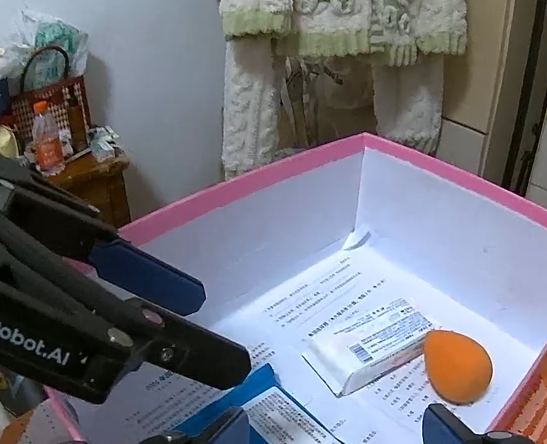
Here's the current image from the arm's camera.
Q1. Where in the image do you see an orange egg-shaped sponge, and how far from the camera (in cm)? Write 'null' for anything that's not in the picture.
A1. (x=458, y=366), 25.8 cm

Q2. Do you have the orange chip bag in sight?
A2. Nope.

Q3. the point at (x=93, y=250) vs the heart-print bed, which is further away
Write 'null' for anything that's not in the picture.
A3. null

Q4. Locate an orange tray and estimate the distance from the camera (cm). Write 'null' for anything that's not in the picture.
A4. null

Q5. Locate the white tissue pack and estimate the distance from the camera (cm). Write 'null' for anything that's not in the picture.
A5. (x=372, y=347), 28.1 cm

